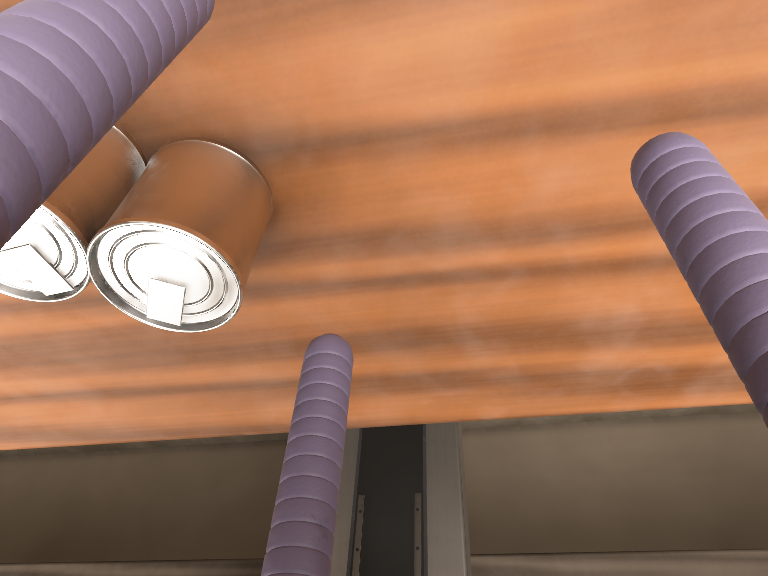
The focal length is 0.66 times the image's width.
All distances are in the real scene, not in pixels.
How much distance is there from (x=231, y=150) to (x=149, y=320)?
79 millimetres

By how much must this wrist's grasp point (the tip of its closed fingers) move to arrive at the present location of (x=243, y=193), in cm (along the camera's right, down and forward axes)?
(-6.0, -1.2, 7.2)

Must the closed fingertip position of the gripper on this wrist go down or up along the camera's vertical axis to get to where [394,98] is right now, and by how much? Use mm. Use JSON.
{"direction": "up", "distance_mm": 48}

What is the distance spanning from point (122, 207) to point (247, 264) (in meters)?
0.049

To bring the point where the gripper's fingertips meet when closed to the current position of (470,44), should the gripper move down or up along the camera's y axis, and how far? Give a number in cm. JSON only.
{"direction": "up", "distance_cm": 6.2}

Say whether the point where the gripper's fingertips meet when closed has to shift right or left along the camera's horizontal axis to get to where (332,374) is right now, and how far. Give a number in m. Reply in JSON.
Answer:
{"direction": "left", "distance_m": 0.019}

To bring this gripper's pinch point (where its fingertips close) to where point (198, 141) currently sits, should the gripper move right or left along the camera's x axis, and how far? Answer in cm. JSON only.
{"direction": "left", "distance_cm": 8.0}

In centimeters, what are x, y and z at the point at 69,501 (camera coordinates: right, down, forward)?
(-120.5, 81.8, 196.9)

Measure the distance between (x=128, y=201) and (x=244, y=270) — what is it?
0.048 m

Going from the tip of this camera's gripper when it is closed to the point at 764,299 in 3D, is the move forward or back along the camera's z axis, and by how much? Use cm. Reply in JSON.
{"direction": "back", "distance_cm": 5.8}

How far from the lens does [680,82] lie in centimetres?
19.2

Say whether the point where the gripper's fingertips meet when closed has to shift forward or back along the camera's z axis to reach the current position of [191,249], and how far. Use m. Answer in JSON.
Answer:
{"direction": "forward", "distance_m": 0.049}

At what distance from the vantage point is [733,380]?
0.315m

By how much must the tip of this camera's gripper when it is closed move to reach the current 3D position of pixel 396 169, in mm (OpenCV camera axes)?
(3, -25, 85)

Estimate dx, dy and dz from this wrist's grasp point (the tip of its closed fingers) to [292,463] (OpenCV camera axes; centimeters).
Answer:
(-2.8, 7.5, 0.2)

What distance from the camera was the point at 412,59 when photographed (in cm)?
19.1

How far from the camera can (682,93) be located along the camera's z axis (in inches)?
7.68

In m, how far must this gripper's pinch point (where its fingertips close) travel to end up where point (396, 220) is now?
0.105

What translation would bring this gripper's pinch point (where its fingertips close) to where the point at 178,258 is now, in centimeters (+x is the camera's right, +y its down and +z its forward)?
(-7.9, 1.6, 5.2)

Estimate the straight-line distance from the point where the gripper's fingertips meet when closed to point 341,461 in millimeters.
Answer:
78
